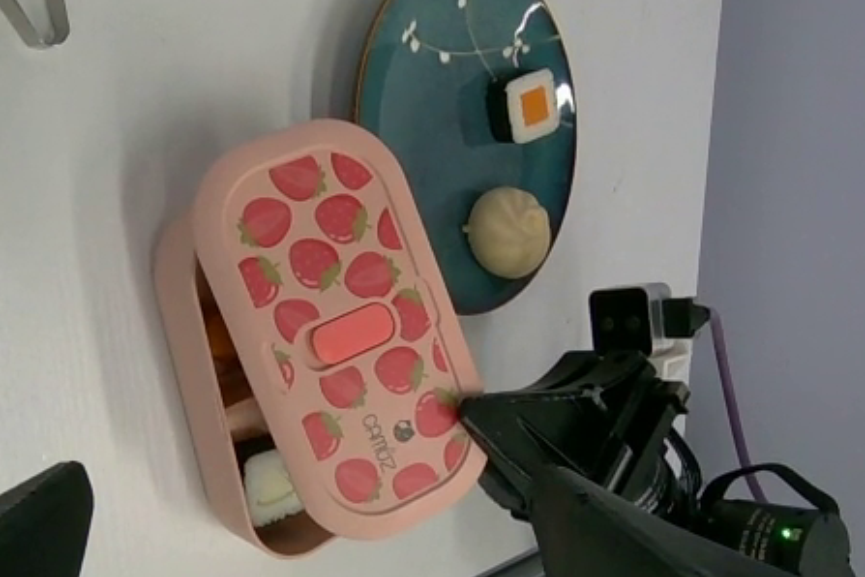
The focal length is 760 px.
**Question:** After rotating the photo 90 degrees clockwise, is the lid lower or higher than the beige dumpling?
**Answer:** higher

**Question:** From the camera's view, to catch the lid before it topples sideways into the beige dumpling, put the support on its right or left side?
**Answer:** right

